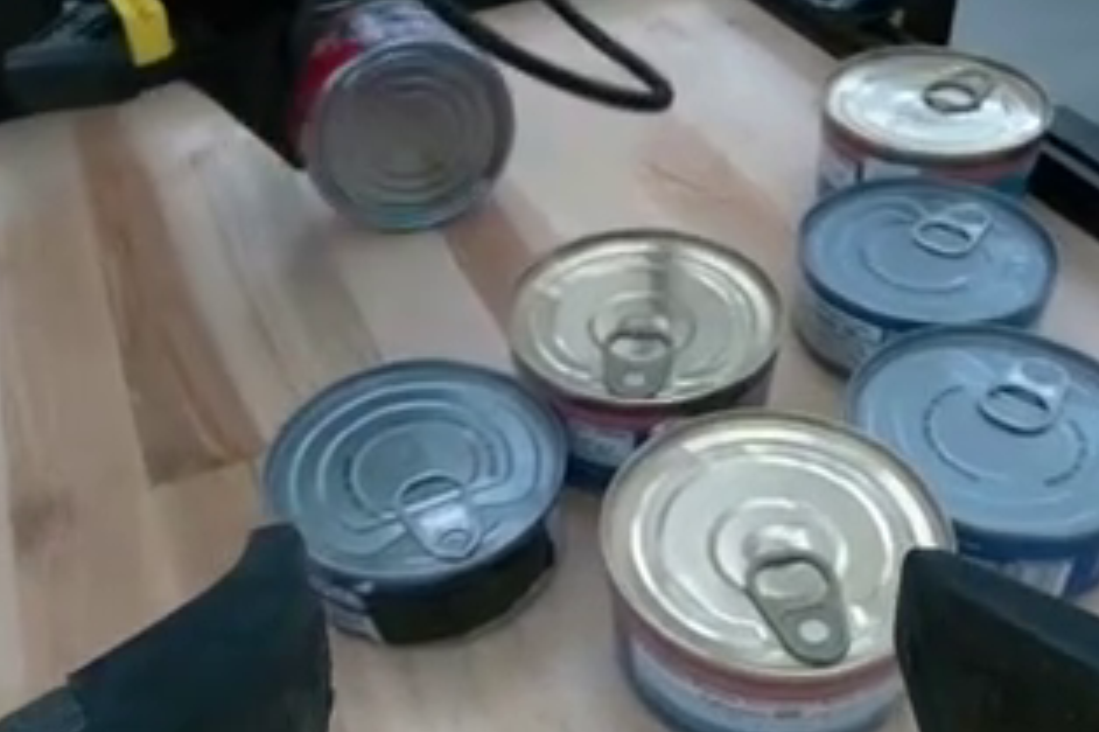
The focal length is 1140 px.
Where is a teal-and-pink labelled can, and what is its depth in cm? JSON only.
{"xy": [936, 113], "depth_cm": 43.3}
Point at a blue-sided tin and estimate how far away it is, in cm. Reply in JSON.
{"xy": [414, 464], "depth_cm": 32.3}
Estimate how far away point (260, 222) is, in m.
0.48
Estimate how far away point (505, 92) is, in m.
0.46
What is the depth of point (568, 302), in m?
0.36
